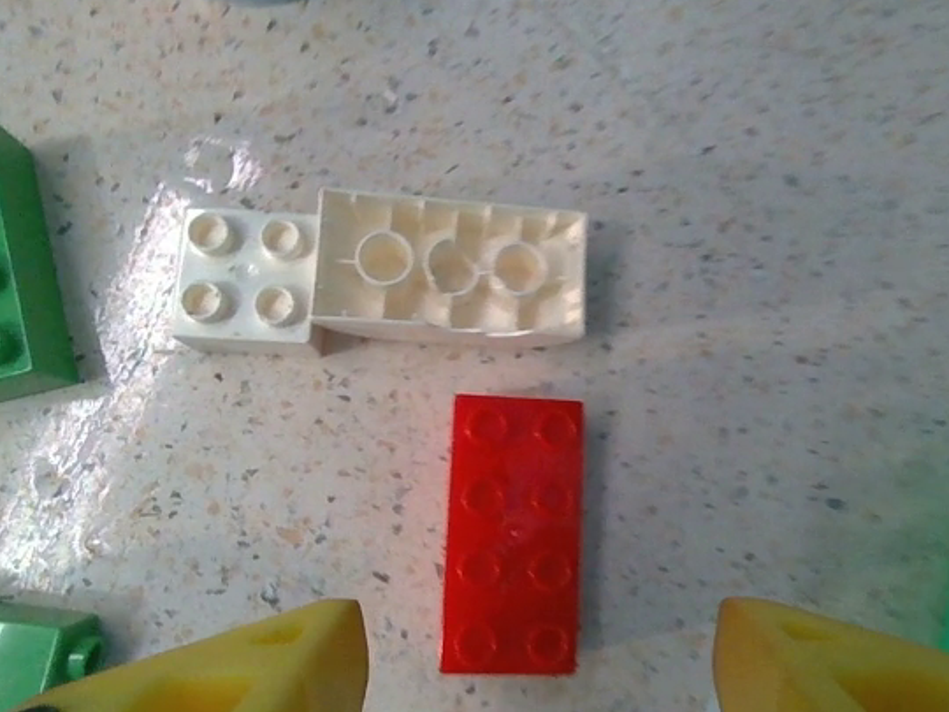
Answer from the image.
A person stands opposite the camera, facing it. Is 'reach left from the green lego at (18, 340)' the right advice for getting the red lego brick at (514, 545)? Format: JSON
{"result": "yes"}

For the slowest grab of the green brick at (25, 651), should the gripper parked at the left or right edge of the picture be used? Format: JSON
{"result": "right"}

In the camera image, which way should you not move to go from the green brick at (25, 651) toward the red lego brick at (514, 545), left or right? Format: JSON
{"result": "left"}

